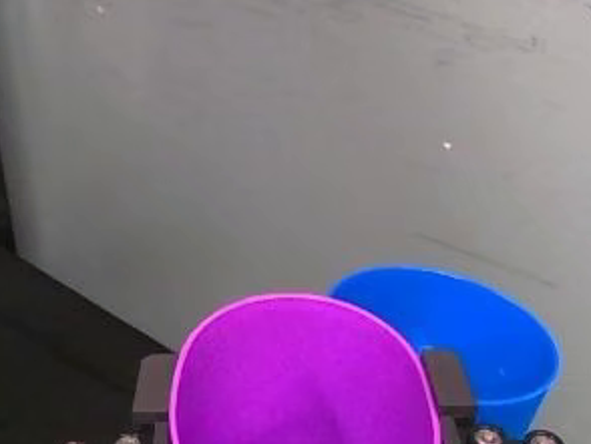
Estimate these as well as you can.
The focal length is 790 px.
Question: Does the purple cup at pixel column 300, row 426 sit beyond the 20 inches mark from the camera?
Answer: No

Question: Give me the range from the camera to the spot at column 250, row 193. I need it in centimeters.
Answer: 80.1

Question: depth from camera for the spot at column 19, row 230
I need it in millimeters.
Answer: 1089

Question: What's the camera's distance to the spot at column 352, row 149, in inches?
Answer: 27.8

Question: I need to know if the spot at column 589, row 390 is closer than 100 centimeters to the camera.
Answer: Yes

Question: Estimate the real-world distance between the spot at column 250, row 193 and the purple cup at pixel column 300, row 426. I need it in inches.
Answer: 24.7

